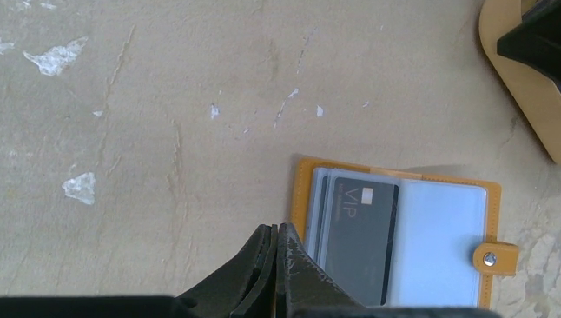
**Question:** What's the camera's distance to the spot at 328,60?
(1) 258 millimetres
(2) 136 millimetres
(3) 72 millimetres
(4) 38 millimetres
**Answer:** (1) 258 millimetres

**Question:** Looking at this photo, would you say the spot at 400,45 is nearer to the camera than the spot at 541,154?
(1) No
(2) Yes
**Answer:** (2) Yes

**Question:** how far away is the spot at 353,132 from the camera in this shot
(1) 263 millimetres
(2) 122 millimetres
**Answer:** (1) 263 millimetres

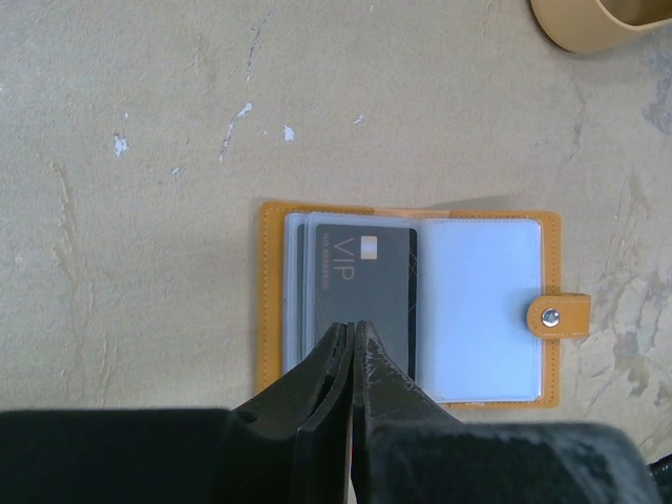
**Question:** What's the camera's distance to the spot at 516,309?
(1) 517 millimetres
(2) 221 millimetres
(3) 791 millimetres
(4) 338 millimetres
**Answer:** (2) 221 millimetres

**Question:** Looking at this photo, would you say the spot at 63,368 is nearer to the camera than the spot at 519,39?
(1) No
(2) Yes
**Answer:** (2) Yes

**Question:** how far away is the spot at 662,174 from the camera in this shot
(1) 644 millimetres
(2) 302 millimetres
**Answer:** (2) 302 millimetres

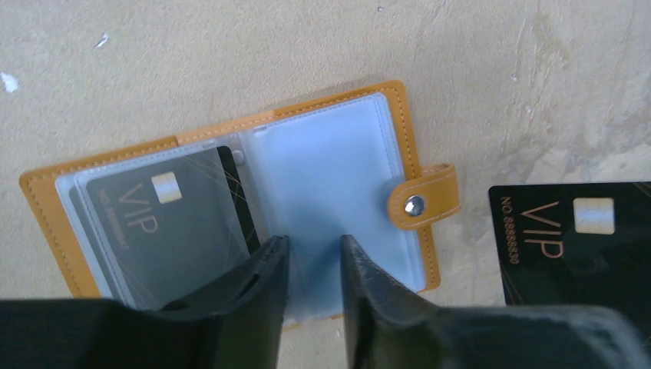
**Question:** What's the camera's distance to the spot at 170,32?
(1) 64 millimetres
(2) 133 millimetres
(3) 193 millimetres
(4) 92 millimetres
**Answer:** (2) 133 millimetres

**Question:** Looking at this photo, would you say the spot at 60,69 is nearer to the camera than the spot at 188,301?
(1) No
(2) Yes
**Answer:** (1) No

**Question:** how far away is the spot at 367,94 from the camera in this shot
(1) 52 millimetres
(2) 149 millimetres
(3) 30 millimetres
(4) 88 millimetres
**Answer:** (2) 149 millimetres

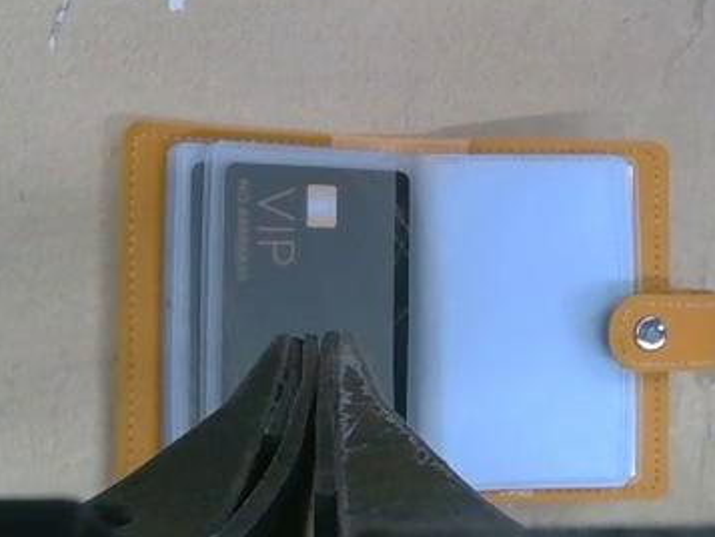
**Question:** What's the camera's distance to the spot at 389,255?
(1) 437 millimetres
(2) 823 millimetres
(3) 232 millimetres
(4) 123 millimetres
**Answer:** (3) 232 millimetres

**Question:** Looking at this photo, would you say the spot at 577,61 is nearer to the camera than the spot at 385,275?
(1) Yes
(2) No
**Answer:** (2) No

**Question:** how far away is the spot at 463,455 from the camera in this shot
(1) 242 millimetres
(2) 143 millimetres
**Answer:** (1) 242 millimetres

